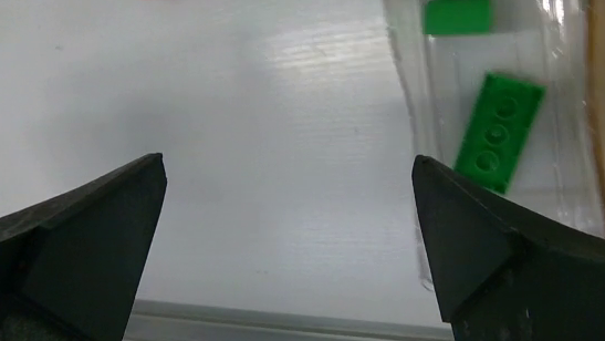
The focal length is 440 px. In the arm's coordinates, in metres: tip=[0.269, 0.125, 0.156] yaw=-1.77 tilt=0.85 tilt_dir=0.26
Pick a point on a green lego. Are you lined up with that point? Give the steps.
Green lego: at (509, 102)
Going straight down, the gripper lands at: (395, 115)
Error right in the image ≈ 0.066 m
Error up in the image ≈ 0.013 m
Image right, in the arm's axes = (cos(yaw), sin(yaw)) = (cos(-1.77), sin(-1.77)) = (-0.198, -0.980)
Image up, in the arm's axes = (-sin(yaw), cos(yaw)) = (0.980, -0.198)
Move = error right × image right + error up × image up = 0.066 × (-0.198, -0.980) + 0.013 × (0.980, -0.198) = (0.000, -0.067) m
Target = tip + move = (0.269, 0.125) + (0.000, -0.067) = (0.269, 0.058) m
Length of the move = √(0.000² + (-0.067)²) = 0.067 m
Lined up (within 0.02 m)? 0.067 ≥ 0.02, so no
